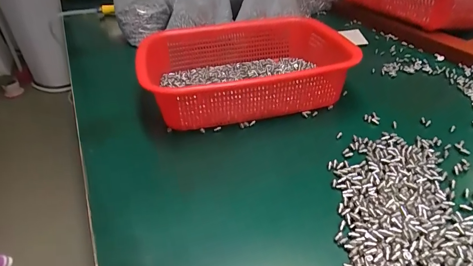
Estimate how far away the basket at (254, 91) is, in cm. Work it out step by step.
Edges: (139, 84), (363, 55)
Physical size ≈ 33.5 cm
Apparent size = √((363 - 139)² + (84 - 55)²) = 226 px
Focal length ≈ 320 px
Distance = focal length × physical size / apparent size = 320 × 33.5 / 226 = 47.4 cm
